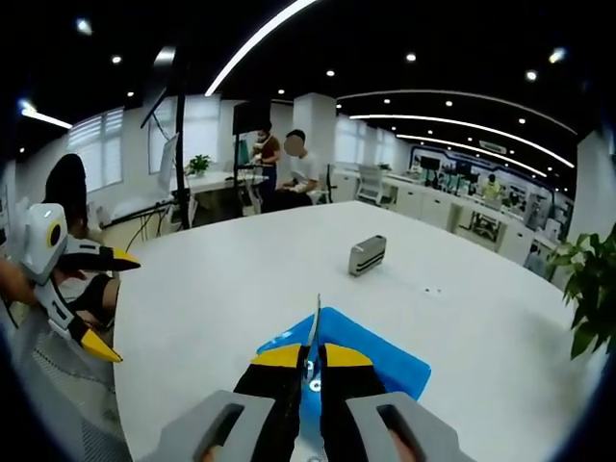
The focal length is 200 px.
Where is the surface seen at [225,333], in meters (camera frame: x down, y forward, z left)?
(0.134, 0.273, 0.129)

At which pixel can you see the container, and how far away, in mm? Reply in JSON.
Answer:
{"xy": [385, 361], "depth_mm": 211}

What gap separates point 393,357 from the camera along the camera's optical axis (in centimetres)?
20.4

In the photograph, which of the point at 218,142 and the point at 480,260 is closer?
the point at 480,260

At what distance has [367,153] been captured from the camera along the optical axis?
5.73 metres

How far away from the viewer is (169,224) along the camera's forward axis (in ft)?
5.71

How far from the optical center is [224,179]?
210.3 centimetres

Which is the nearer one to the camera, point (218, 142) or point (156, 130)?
point (156, 130)

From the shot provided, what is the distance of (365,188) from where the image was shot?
304.3cm

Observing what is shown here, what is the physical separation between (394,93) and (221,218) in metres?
4.24

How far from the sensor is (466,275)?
45.1 centimetres

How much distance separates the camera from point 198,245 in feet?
1.74

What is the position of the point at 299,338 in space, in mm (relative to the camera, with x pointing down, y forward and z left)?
(117, 240, 13)

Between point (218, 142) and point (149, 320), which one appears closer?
point (149, 320)

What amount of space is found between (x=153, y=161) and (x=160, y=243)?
416.8 cm

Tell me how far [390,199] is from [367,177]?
0.50 metres

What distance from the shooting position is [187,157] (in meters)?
3.58

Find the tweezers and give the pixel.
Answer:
(315, 332)

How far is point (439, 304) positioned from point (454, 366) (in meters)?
0.16
